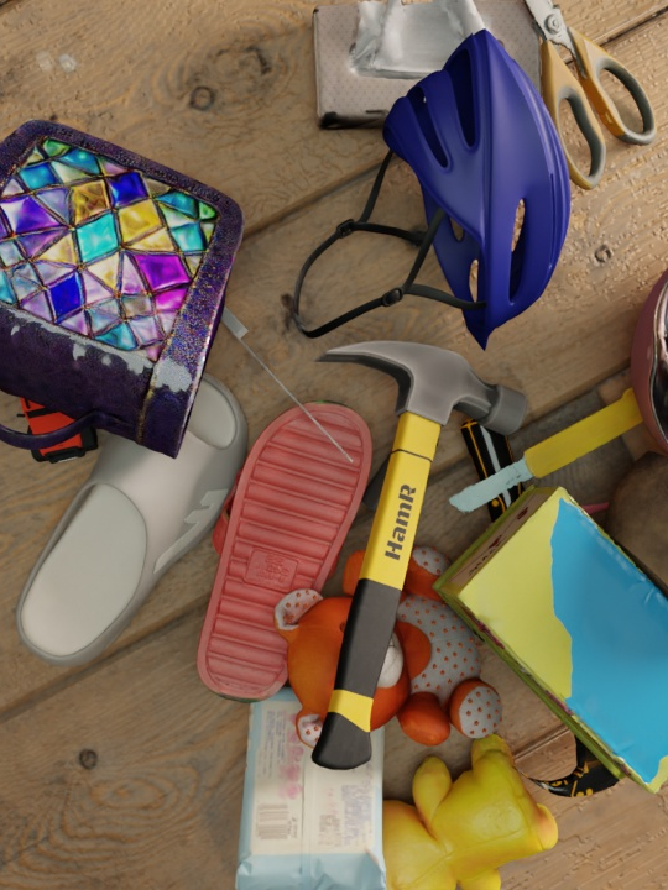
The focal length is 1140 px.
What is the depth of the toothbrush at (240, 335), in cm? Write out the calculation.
Edges: (223, 312), (353, 459)
Physical size parallel to the image plane ≈ 15.3 cm
Size in pixels = √((353 - 223)² + (459 - 312)²) = 196 px
Depth = focal length · physical size / size in pixels = 1140 · 15.3 / 196 = 89.0 cm
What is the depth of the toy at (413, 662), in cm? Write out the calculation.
Edges: (276, 604), (501, 721)
Physical size parallel to the image plane ≈ 19.6 cm
Size in pixels = √((501 - 276)² + (721 - 604)²) = 254 px
Depth = focal length · physical size / size in pixels = 1140 · 19.6 / 254 = 88.0 cm
